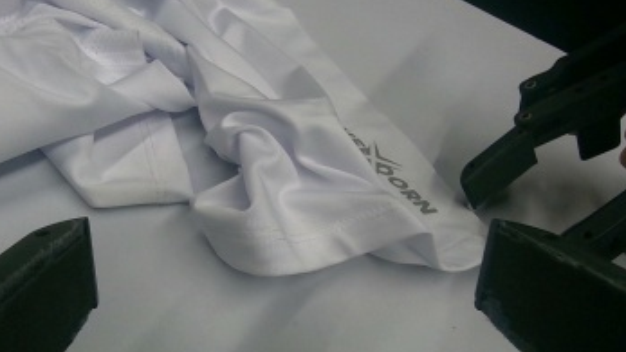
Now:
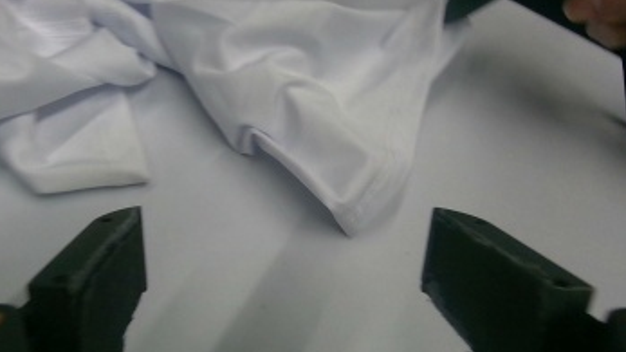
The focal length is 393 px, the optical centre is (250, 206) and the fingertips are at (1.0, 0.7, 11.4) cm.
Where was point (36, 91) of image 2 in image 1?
[98, 115]
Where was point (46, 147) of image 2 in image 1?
[101, 165]
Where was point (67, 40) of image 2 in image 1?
[125, 69]
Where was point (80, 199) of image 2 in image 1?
[130, 214]
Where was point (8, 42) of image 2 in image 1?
[78, 71]
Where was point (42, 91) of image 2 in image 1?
[103, 115]
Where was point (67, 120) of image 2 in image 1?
[120, 141]
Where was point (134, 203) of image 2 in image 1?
[177, 220]
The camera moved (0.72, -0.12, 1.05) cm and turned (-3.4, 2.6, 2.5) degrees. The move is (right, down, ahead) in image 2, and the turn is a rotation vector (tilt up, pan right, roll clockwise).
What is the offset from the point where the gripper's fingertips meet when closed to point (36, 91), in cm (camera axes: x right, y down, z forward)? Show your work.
Same point in image 1: (98, 115)
Lens distortion: small
With the camera's turn undone = (98, 115) rotated by (3.4, -2.6, -2.5) degrees = (70, 95)
Parallax in x = 70 - 36 = 34 px
Pixels from centre = 70 - 250 = -180 px
Depth = (focal length * move right - pixels from centre * move ahead) / parallax = (393 * 0.72 - (-180) * 1.05) / 34 = (282.96 - (-189)) / 34 = 471.96 / 34 = 13.9 cm
Right of the camera = (x - centre x) * depth / focal length = (36 - 250) * 13.9 / 393 = -7.6 cm
Down from the camera = (y - centre y) * depth / focal length = (91 - 206) * 13.9 / 393 = -4.1 cm
From the fingertips = (right, down, depth) - fingertips = (-7.6, -4.1, 13.9) - (1.0, 0.7, 11.4) = (-8.6, -4.8, 2.5) cm
Would closing now pinch that exact spot? no
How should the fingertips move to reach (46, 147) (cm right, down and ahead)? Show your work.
Same point in image 1: (101, 165)
Lens distortion: small
With the camera's turn undone = (101, 165) rotated by (3.4, -2.6, -2.5) degrees = (77, 147)
Parallax in x = 77 - 46 = 31 px
Pixels from centre = 77 - 250 = -173 px
Depth = (focal length * move right - pixels from centre * move ahead) / parallax = (393 * 0.72 - (-173) * 1.05) / 31 = (282.96 - (-181.65)) / 31 = 464.61 / 31 = 15.0 cm
Right of the camera = (x - centre x) * depth / focal length = (46 - 250) * 15.0 / 393 = -7.8 cm
Down from the camera = (y - centre y) * depth / focal length = (147 - 206) * 15.0 / 393 = -2.3 cm
From the fingertips = (right, down, depth) - fingertips = (-7.8, -2.3, 15.0) - (1.0, 0.7, 11.4) = (-8.8, -3.0, 3.6) cm
Would closing now pinch that exact spot? no
